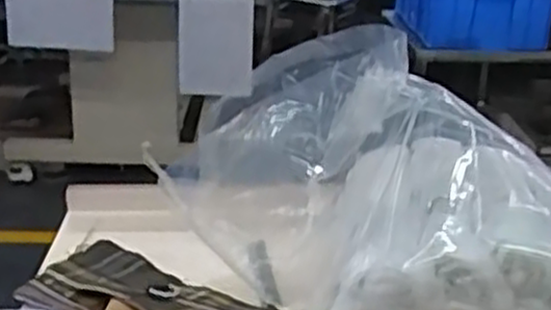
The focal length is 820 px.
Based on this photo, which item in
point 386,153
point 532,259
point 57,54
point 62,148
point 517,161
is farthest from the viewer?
point 62,148

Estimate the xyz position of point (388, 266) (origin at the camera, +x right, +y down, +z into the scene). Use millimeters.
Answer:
(79, 78, 572)

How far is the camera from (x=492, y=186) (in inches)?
25.23

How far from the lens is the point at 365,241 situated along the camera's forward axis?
607 millimetres

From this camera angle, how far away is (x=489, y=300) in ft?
1.86

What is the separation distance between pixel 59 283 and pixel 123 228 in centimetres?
10.1

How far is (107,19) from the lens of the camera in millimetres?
2108

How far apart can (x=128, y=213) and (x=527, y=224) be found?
368mm

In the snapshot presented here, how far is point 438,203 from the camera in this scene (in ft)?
2.11

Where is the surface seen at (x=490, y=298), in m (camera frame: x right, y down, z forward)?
(0.149, 0.100, 0.568)

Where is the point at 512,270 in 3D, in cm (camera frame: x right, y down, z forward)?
(16.4, 8.1, 56.6)

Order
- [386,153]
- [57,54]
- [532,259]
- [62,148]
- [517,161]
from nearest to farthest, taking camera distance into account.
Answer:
[532,259], [517,161], [386,153], [57,54], [62,148]

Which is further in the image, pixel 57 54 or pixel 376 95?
pixel 57 54

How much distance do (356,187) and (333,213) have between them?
0.127ft

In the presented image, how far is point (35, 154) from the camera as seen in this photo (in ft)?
8.46

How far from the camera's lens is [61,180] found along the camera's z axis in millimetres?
2528

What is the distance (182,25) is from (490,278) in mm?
1793

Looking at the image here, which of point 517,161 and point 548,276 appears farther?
point 517,161

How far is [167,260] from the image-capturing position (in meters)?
0.70

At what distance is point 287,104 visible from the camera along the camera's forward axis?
0.57 m

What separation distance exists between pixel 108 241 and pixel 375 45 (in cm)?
29.8

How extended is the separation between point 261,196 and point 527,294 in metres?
0.28

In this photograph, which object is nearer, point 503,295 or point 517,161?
point 503,295
